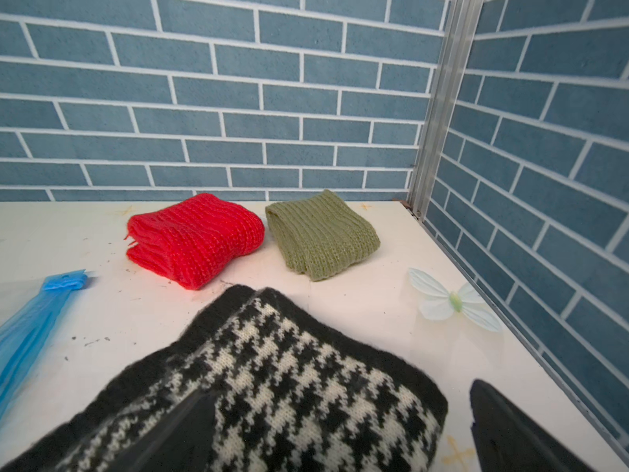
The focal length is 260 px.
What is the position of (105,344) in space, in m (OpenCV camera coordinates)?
(-0.175, 0.085, 0.234)

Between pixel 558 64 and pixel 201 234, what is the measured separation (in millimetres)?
414

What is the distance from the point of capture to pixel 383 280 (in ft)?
1.036

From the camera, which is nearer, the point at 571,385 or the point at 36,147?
the point at 571,385

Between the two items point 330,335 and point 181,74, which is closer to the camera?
point 330,335

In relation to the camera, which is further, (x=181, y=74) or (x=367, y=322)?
(x=181, y=74)

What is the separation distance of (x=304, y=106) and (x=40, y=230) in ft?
1.269

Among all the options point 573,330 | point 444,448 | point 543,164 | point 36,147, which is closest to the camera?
point 444,448

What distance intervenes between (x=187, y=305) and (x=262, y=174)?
0.265 metres

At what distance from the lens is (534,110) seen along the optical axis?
0.966 feet

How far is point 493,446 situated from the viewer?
0.242ft

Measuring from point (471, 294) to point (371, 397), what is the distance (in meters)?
0.216

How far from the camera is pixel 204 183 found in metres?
0.469

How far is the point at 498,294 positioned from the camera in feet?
1.160

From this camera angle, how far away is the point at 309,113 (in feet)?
1.441

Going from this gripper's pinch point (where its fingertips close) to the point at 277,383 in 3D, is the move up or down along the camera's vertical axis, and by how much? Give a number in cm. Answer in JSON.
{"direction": "down", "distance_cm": 3.3}

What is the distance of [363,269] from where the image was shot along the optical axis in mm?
330

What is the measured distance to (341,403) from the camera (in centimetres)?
15.0

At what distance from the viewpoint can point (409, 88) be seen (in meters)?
0.444

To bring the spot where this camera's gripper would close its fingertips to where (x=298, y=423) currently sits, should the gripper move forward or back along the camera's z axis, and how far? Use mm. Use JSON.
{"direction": "forward", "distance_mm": 52}

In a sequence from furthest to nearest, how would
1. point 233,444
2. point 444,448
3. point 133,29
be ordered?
point 133,29
point 444,448
point 233,444

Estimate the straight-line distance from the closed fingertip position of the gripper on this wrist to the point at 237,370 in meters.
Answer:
0.100

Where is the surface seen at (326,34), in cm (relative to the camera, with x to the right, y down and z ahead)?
(1.9, -27.2, 39.2)

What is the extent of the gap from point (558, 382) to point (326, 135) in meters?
0.438

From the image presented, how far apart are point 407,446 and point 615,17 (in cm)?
36.8

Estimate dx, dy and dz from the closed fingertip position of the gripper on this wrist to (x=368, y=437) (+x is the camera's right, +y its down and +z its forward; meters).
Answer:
(0.022, 0.046, 0.042)

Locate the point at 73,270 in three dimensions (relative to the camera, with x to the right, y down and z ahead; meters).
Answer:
(-0.259, 0.035, 0.305)
